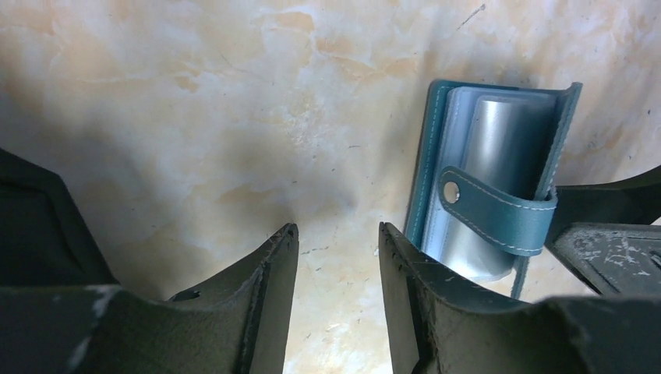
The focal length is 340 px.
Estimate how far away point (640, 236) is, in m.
0.134
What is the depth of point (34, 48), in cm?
9.5
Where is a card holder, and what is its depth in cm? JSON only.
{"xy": [496, 126], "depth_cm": 15.1}
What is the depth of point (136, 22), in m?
0.103
